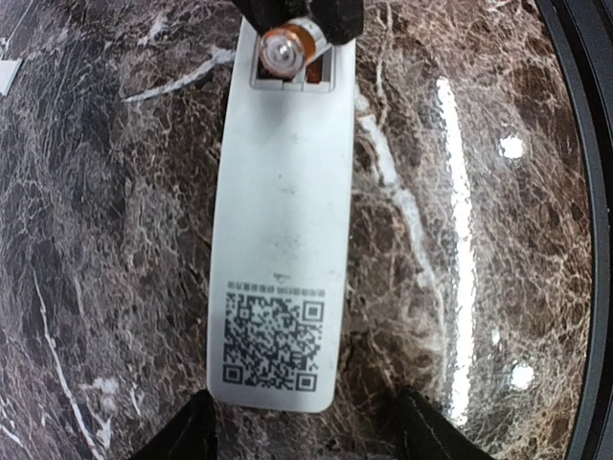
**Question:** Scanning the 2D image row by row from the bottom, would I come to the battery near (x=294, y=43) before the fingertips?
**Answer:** no

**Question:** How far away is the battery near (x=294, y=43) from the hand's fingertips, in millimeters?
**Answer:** roughly 97 mm

